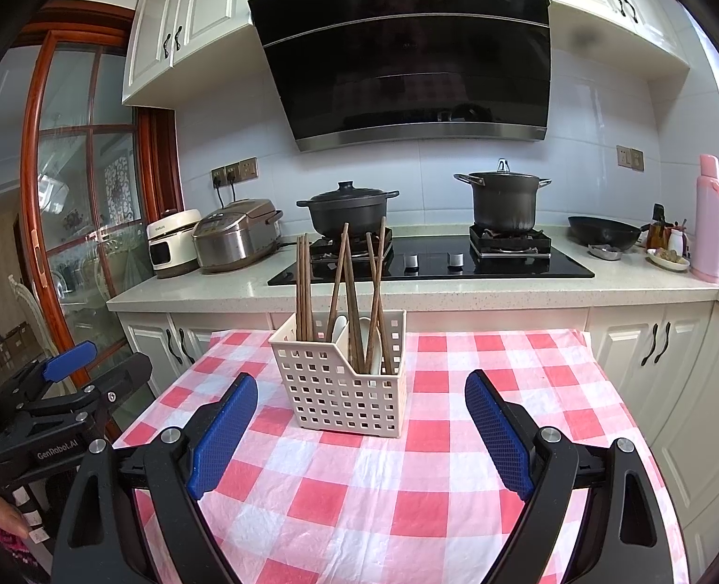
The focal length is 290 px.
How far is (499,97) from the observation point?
701 millimetres

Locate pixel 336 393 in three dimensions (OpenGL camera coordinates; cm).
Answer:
(-2.7, -11.7, -32.4)

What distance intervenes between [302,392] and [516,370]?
342mm

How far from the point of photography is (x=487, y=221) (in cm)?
71.2

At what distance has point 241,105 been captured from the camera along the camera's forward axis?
1.016m

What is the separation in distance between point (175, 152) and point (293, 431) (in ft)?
4.833

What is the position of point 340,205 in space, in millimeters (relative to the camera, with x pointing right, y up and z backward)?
(-50, 226, -736)

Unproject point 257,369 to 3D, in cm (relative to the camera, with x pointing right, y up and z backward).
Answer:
(-19.6, -14.9, -52.1)

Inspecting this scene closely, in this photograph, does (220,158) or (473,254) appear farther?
(220,158)

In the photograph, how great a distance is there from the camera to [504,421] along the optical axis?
7.5cm

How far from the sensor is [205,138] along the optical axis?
110.8 centimetres

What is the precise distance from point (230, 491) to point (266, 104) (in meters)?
1.296

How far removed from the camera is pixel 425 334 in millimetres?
578

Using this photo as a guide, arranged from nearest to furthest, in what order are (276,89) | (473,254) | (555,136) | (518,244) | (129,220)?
(518,244), (473,254), (555,136), (276,89), (129,220)

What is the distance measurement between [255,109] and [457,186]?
0.902 m

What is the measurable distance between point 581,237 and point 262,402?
1.049m

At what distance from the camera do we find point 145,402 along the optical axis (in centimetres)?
124.2

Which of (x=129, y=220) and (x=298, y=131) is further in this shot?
(x=129, y=220)

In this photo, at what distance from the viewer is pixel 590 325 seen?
1.640 feet

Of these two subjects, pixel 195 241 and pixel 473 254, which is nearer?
pixel 473 254

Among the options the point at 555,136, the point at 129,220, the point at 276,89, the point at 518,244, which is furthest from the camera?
the point at 129,220

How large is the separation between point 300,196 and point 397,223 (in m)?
0.411

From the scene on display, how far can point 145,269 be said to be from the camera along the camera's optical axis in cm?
127.0
